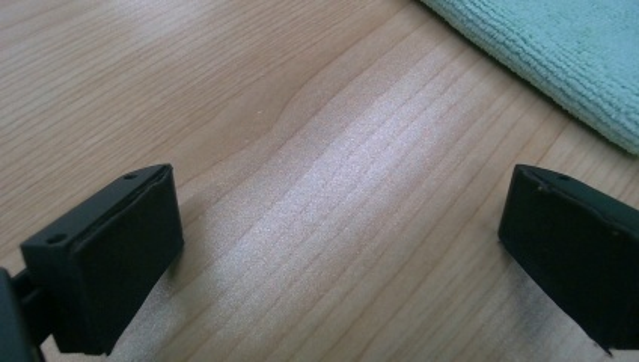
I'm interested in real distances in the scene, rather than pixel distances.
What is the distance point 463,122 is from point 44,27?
16.2 cm

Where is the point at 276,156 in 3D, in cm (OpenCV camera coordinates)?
(-1.3, -0.8, 10.5)

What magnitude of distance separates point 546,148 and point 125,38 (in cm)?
15.7

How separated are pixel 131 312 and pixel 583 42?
16.3cm

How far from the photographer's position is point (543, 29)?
0.119 m

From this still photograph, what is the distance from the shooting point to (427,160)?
10.5 centimetres

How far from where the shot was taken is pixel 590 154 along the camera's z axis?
0.351 feet

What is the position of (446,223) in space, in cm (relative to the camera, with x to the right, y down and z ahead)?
(3.9, 1.3, 9.7)

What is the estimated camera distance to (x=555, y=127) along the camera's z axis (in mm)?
111

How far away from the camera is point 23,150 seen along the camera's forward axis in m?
0.105

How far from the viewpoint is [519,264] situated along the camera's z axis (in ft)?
0.279

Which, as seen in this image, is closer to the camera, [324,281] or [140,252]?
[140,252]

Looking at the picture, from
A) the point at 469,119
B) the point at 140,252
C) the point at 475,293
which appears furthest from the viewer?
the point at 469,119

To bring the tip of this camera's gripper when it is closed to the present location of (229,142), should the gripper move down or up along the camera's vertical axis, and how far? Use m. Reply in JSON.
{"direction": "up", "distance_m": 0.019}

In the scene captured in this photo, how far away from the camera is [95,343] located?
0.190 ft

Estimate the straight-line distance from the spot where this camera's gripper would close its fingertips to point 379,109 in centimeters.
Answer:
3.3

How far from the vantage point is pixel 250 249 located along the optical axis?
0.094m

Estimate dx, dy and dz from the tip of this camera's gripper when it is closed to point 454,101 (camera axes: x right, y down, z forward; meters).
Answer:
(0.037, -0.034, 0.002)

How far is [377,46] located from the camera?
0.408 ft

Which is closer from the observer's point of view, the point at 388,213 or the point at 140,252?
the point at 140,252

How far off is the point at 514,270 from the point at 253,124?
91mm

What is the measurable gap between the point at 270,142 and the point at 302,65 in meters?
0.034

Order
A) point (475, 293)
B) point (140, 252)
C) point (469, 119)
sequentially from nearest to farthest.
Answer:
1. point (140, 252)
2. point (475, 293)
3. point (469, 119)

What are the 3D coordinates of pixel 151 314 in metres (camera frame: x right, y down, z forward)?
(-0.044, 0.036, 0.087)

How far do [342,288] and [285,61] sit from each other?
0.270ft

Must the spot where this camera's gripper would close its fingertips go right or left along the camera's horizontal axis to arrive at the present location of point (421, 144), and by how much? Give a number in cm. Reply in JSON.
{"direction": "right", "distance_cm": 2.3}
